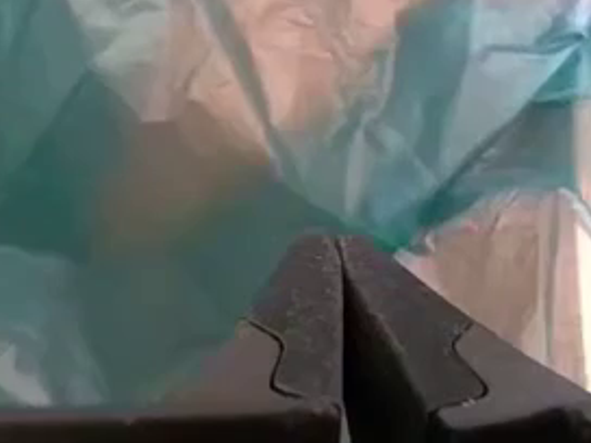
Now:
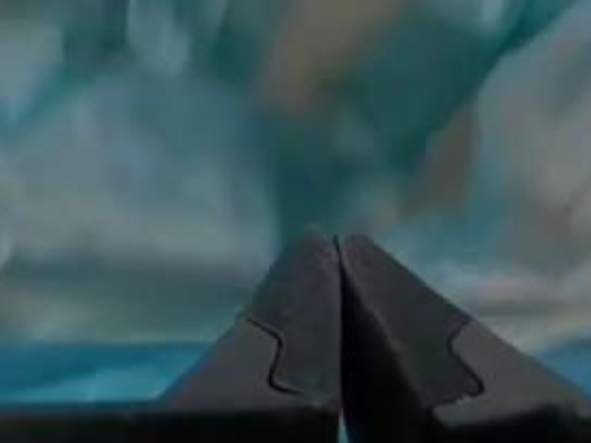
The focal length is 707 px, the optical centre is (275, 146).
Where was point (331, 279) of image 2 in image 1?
on the gripper
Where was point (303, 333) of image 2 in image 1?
on the gripper
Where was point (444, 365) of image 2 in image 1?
on the gripper
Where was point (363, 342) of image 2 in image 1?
on the gripper
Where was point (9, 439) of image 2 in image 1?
on the gripper
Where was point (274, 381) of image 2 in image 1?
on the gripper
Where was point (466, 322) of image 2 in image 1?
on the gripper
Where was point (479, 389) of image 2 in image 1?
on the gripper
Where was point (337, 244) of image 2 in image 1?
on the gripper
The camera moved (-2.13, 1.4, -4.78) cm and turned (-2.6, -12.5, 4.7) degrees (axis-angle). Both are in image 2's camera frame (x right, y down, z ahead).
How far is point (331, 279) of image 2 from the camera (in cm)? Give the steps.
Same point in image 1: it moves with the camera, so can't triangulate
Estimated depth ~ 8.7 cm
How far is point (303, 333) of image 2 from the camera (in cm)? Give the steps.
Same point in image 1: it moves with the camera, so can't triangulate
Estimated depth ~ 7.1 cm
